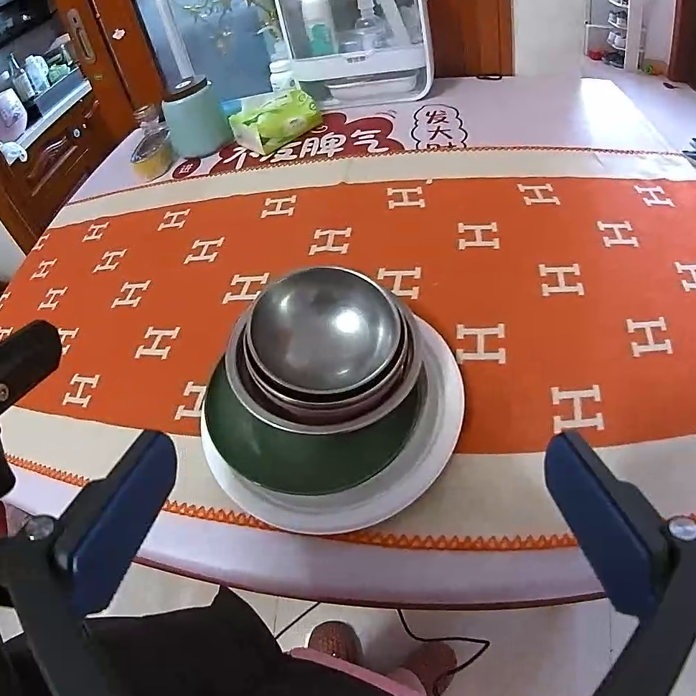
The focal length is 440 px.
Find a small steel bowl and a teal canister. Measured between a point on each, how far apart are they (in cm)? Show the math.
Small steel bowl: pixel (324, 331), depth: about 32.0 cm
Teal canister: pixel (193, 114), depth: about 67.0 cm
Difference in the image plane: about 43.8 cm
Depth difference = 67.0 - 32.0 = 35.0 cm
Straight-line distance = sqrt(difference in the image plane^2 + depth difference^2) = sqrt(43.8^2 + 35.0^2) = 56.1 cm
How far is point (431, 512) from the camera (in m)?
0.30
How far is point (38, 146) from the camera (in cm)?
129.3
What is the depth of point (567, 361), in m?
0.36
